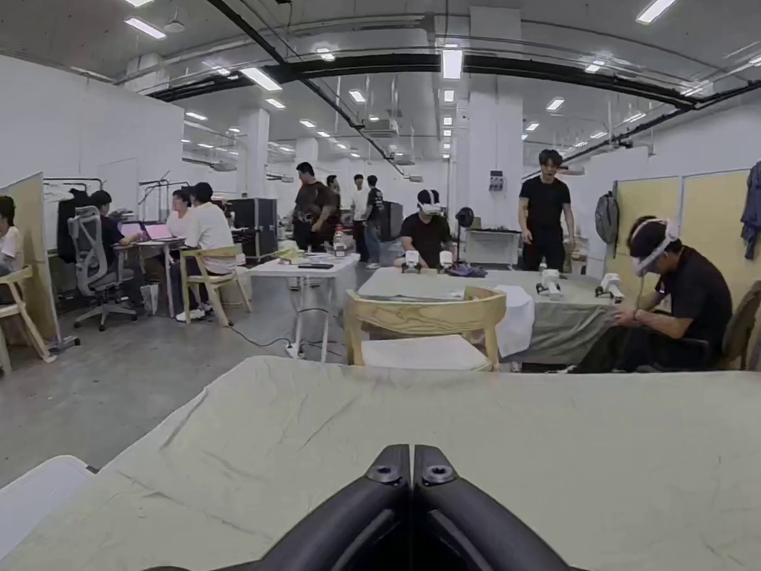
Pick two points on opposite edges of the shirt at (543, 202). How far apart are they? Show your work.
True size ≈ 43.6 cm
Edges: (541, 231), (546, 183)
Size in pixels = √((546 − 541)² + (231 − 183)²) = 48 px
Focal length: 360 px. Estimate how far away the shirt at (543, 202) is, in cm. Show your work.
Depth = focal length × true size / size in pixels = 360 × 43.6 / 48 = 327.0 cm
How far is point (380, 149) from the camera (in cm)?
771.3
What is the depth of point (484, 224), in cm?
640.0
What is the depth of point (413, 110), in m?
7.570
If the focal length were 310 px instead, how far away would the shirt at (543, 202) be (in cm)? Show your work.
Depth = focal length × true size / size in pixels = 310 × 43.6 / 48 = 281.6 cm
